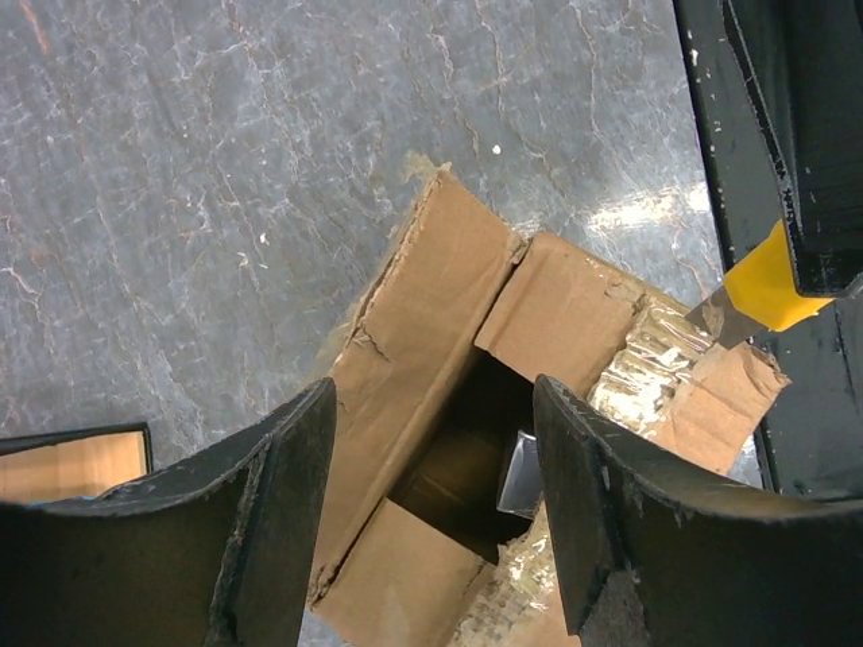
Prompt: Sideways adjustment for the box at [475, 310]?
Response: Roughly 0.6 inches right for the box at [475, 310].

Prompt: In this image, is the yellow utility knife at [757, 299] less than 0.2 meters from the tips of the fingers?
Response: yes

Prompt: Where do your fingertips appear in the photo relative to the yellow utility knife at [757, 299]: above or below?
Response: In the photo, the fingertips are below the yellow utility knife at [757, 299].

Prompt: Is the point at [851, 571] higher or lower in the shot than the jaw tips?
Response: The point at [851, 571] is lower in the shot.

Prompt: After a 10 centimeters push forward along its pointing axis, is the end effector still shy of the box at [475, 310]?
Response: no

